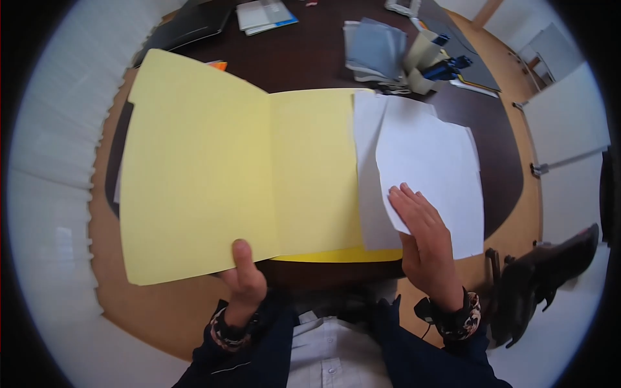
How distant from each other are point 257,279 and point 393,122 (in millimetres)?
336

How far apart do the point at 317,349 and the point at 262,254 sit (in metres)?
0.217

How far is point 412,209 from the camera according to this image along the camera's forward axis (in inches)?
8.87

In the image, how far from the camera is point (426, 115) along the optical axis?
339 millimetres

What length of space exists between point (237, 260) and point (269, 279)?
23.5cm

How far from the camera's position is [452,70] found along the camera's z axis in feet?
0.745

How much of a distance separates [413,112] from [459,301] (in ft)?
1.155

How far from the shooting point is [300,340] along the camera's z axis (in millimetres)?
308

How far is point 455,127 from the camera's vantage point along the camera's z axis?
0.343 metres

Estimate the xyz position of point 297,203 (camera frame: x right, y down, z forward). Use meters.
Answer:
(-0.026, 0.010, 0.321)

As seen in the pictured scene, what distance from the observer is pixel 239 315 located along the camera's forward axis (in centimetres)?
25.0

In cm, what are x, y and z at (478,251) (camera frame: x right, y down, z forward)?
(36.7, 12.1, 31.5)

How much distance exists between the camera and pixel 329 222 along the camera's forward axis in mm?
323

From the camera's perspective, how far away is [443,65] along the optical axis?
0.778 feet

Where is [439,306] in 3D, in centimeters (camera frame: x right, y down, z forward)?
(19.0, 16.6, 22.1)

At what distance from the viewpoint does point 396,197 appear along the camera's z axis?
0.244 meters
